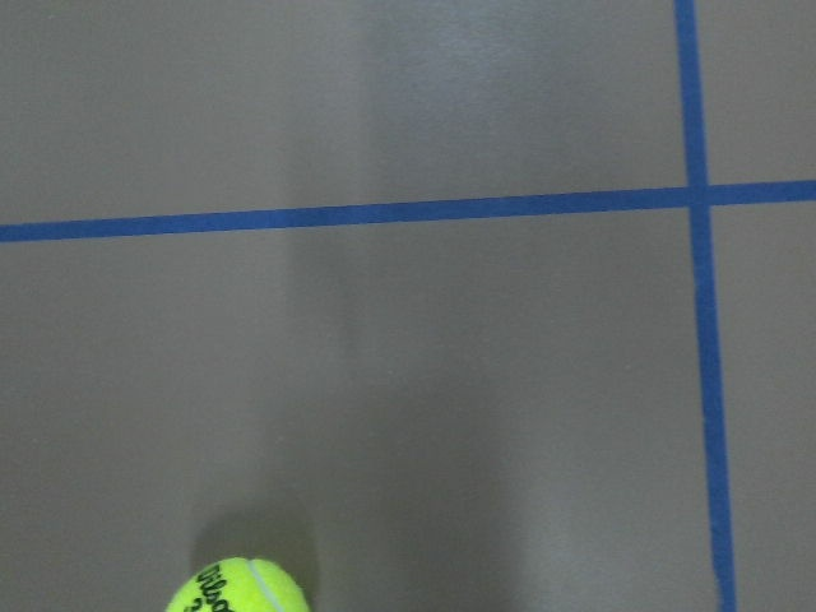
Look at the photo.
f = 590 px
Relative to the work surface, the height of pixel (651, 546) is 0.0 cm.
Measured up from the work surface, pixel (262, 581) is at 4.2 cm.
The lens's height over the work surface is 30.5 cm.
